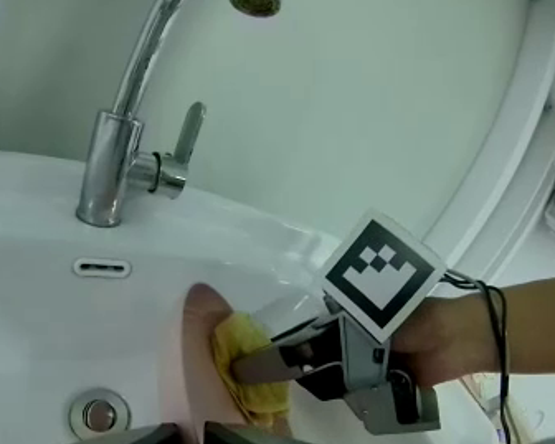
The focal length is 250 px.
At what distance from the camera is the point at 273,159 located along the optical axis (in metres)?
0.554

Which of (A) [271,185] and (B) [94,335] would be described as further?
(A) [271,185]

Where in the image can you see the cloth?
(233,340)

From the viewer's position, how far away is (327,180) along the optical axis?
669 mm

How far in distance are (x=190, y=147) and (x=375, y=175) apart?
63.5 centimetres

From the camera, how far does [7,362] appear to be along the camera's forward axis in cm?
11.5

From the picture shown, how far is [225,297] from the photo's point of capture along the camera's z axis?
0.964ft

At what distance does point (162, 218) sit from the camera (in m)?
0.288

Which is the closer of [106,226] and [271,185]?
[106,226]

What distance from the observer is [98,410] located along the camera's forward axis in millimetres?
148

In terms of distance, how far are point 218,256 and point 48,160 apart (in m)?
0.220

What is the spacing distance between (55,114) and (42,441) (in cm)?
43.0

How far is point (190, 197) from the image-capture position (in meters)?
0.322

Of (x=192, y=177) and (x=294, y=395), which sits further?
(x=192, y=177)

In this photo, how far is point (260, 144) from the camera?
1.707 feet

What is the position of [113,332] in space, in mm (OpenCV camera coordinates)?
(-165, 109, 199)

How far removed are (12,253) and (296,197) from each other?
56.7 centimetres

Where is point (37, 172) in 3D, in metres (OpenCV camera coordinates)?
(-0.235, -0.072, 0.188)
